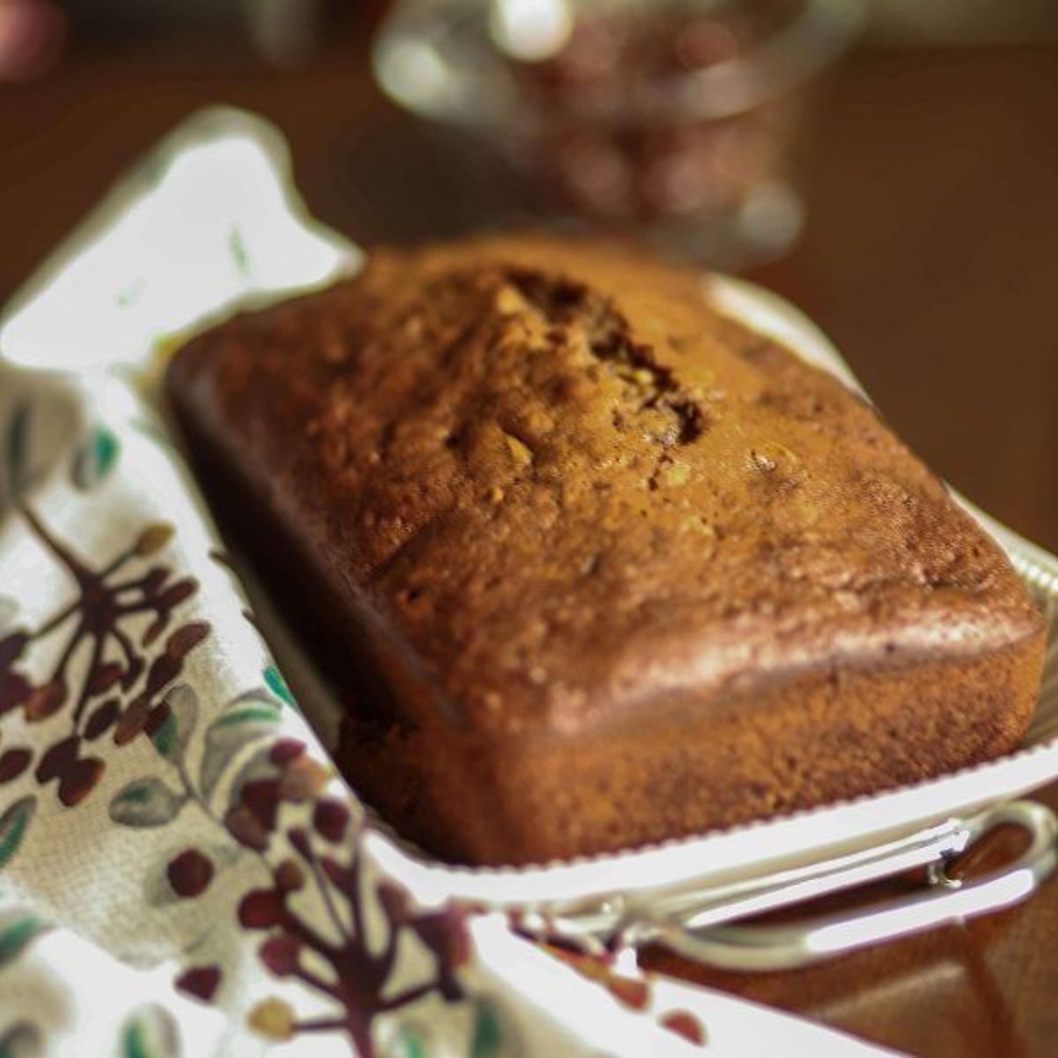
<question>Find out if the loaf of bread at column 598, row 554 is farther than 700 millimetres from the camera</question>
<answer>no</answer>
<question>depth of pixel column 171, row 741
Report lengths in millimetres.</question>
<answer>356 millimetres</answer>
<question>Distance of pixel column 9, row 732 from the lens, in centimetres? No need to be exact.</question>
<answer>38 centimetres</answer>
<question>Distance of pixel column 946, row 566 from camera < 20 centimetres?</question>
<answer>no</answer>
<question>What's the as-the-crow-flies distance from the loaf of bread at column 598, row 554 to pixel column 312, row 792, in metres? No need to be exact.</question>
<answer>0.07 metres</answer>
